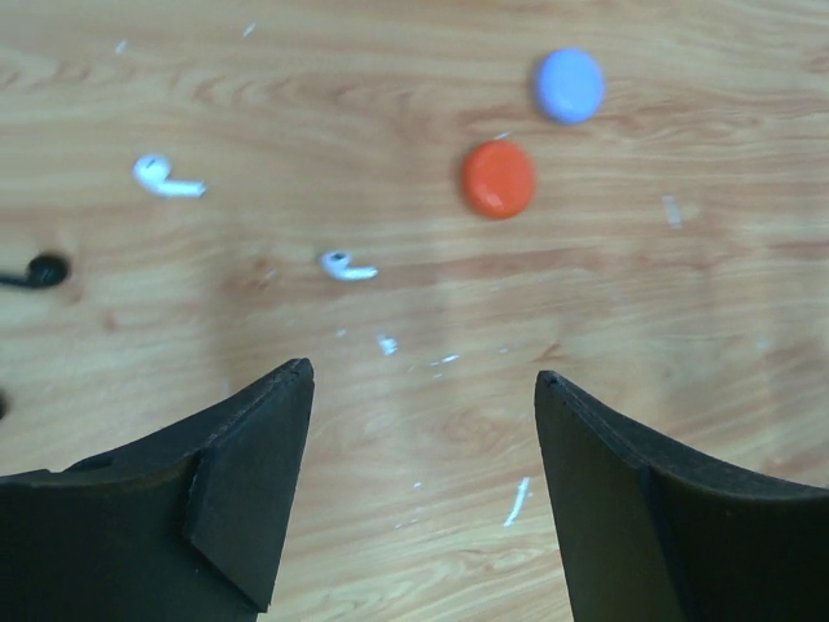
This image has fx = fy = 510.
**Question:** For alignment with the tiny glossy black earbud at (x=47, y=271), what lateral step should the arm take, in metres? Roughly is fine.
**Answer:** 0.18 metres to the left

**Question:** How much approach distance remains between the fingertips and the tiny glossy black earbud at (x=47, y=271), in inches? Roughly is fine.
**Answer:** ~3 inches

